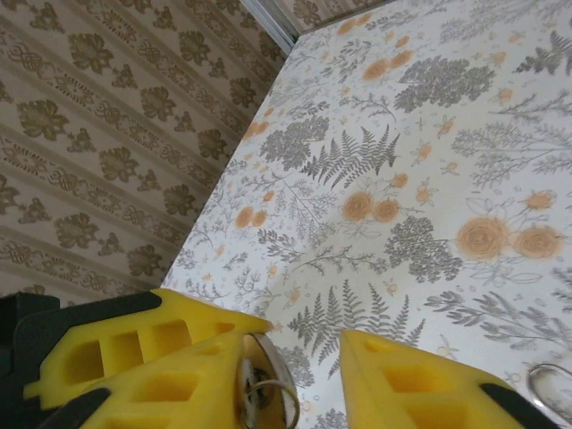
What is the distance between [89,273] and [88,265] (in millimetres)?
16

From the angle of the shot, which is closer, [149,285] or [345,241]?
[345,241]

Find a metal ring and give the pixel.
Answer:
[268, 398]

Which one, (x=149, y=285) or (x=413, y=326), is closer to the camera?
(x=413, y=326)

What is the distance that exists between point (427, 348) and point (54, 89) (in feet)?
2.17

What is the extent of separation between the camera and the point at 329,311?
37.6 centimetres

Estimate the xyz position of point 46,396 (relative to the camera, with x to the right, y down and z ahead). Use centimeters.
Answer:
(-6.4, 4.9, 9.2)

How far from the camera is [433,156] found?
1.256ft

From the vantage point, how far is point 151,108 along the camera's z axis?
2.206ft

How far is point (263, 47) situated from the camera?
809 millimetres

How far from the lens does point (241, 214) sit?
581mm

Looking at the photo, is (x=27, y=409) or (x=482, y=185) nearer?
(x=27, y=409)

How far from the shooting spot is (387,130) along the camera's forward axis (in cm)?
45.0

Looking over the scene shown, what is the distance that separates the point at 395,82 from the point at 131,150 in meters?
0.48

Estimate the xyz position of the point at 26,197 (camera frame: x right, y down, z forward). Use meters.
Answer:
(-0.432, -0.027, 0.568)

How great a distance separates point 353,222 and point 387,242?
0.181ft

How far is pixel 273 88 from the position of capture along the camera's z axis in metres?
0.73

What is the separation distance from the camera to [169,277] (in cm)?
64.2
